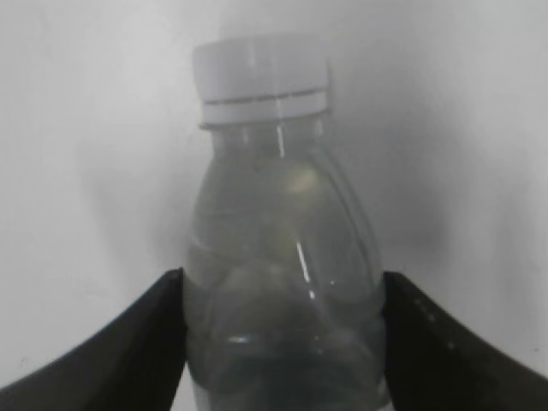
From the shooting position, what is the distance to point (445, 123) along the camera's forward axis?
13.7cm

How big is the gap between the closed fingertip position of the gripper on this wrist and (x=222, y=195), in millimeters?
45

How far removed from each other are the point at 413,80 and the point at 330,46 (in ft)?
0.09

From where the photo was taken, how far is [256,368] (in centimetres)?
10.3

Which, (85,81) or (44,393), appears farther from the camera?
(85,81)

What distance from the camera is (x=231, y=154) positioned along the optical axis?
140 millimetres

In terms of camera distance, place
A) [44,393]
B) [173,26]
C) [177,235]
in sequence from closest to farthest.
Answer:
1. [44,393]
2. [173,26]
3. [177,235]

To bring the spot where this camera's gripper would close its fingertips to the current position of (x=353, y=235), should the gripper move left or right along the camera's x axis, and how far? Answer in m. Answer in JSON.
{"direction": "right", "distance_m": 0.025}

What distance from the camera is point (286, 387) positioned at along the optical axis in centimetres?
10.4

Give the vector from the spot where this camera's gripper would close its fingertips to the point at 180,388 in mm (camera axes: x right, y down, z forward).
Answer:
(-39, 42, 45)

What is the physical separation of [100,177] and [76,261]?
0.03 metres

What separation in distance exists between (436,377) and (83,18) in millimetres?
132

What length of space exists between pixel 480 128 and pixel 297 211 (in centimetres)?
6.5

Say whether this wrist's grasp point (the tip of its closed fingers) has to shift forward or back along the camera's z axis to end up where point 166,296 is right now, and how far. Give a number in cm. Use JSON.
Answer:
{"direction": "back", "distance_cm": 1.9}

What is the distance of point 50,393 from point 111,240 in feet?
0.29

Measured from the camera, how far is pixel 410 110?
0.14 m

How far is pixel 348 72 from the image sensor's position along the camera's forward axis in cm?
13.2

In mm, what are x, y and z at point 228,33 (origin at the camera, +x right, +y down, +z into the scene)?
(-14, -47, 128)

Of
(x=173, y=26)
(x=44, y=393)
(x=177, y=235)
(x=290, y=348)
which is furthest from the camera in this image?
(x=177, y=235)

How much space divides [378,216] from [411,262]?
0.02 metres

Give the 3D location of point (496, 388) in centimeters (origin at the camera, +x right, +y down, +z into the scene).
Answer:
(3.5, 3.1, 6.7)

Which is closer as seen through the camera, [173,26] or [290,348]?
[290,348]

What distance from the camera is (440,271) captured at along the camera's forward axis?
0.15 metres

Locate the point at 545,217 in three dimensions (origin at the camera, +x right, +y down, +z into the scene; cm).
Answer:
(9.4, 0.9, 14.7)

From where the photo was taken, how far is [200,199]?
0.473 feet

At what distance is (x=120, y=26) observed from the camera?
0.13 m

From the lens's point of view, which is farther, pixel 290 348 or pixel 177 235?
pixel 177 235
